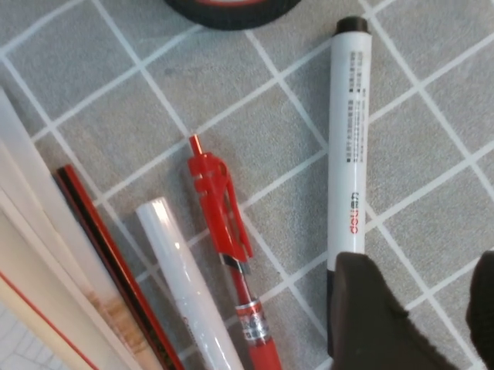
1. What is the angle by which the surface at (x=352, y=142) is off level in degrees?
7
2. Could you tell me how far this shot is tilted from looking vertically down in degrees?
1
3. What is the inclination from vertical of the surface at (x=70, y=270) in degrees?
32
